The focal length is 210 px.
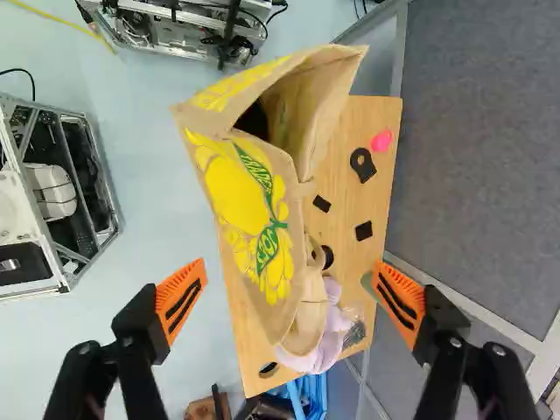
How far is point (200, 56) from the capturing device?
930 mm

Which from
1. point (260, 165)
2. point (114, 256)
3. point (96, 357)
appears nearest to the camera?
point (96, 357)

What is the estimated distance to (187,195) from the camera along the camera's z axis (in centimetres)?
112.4

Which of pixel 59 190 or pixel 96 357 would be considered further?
pixel 59 190

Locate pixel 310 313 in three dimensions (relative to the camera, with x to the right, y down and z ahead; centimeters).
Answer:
(4.0, 17.9, 39.0)

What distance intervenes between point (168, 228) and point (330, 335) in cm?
97.8

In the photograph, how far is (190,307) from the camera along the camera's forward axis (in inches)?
5.99

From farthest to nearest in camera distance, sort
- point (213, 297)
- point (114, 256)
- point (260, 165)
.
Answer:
point (213, 297) > point (114, 256) > point (260, 165)

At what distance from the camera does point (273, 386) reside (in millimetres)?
830

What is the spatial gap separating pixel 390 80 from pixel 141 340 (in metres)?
0.954

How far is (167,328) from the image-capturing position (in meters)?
0.124

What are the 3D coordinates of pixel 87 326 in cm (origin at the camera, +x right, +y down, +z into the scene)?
(-112.0, 60.6, 113.5)

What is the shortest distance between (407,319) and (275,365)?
89.1 centimetres

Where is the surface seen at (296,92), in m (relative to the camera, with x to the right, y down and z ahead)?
(0.012, -0.198, 0.331)

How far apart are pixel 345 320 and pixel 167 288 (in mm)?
661

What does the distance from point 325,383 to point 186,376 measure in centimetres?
106.3

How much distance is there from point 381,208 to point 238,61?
0.901m

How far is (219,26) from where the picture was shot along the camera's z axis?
65.3 cm

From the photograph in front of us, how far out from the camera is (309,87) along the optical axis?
0.973 feet

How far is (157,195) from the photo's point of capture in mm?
1074

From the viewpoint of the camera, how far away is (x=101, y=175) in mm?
904

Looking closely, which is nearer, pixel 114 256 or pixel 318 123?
pixel 318 123
